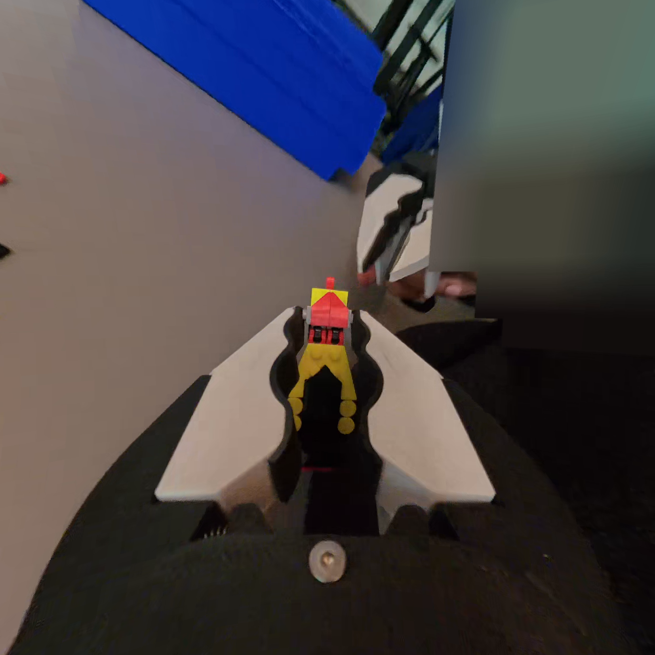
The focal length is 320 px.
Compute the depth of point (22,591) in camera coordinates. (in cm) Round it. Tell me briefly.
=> 11 cm from the camera.
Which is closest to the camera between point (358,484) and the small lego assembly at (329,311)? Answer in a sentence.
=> The small lego assembly at (329,311) is nearer the lens.
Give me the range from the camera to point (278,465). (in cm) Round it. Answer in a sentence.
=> I'd estimate 7 cm.
